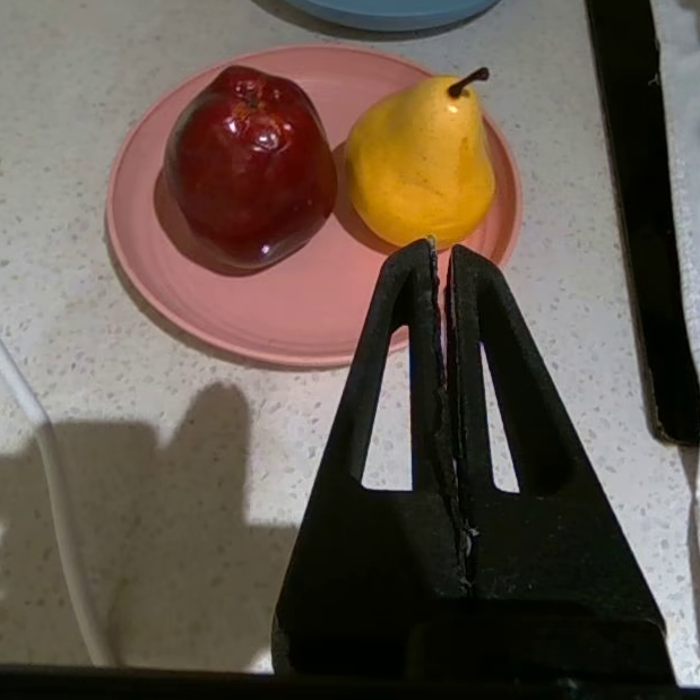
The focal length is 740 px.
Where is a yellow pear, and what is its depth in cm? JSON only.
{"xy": [416, 155], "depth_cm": 30.9}
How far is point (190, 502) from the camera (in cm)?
29.2
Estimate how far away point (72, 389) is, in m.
0.315
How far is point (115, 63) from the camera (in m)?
0.424
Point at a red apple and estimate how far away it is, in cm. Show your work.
Location: (250, 175)
Opposite edges: (189, 105), (316, 232)
Apparent size = √((316 − 189)² + (232 − 105)²) = 180 px
Real size ≈ 7.4 cm
Distance = focal length × real size / apparent size = 740 × 7.4 / 180 = 30.4 cm
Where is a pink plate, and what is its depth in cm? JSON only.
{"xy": [281, 317], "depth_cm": 33.2}
